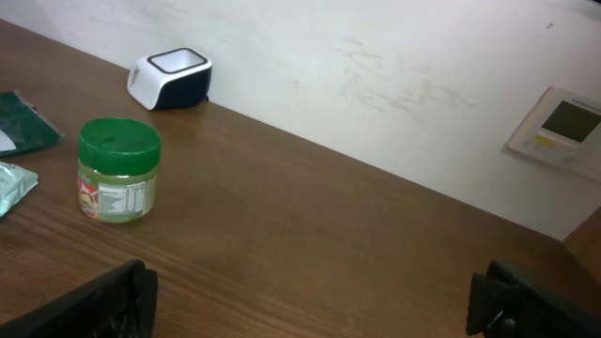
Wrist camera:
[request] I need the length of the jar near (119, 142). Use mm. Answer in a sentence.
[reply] Lengthwise, the jar near (119, 142) comes in at around 100 millimeters.
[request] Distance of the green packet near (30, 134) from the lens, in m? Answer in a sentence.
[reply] In camera coordinates, the green packet near (30, 134) has a depth of 0.347 meters.
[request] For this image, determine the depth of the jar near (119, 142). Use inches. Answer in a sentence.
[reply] The depth of the jar near (119, 142) is 10.5 inches.
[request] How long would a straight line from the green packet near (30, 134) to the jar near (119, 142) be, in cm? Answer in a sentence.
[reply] The straight-line distance between the green packet near (30, 134) and the jar near (119, 142) is 17.2 centimeters.
